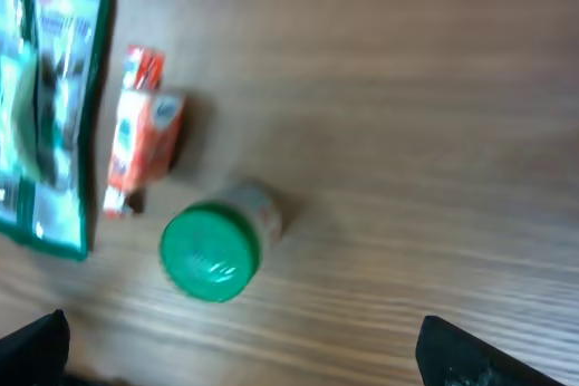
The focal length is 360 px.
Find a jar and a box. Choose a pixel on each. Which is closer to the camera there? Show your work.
Jar: at (210, 252), depth ≈ 22.9 cm
Box: at (142, 132), depth ≈ 25.6 cm
Compare the depths: 22.9 < 25.6
Answer: jar
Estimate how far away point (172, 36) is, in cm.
28.3
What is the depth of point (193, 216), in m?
0.227
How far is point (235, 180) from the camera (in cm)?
30.1
